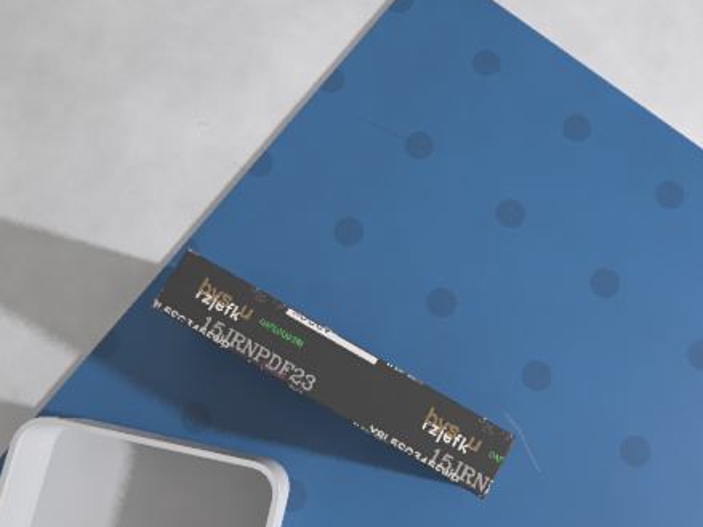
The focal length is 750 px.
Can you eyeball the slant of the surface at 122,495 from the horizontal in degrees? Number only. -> 0
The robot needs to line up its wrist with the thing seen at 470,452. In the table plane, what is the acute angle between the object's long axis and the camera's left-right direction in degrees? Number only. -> 30
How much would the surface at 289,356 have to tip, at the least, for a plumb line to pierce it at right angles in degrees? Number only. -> 0
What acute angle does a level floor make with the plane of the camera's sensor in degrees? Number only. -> 13
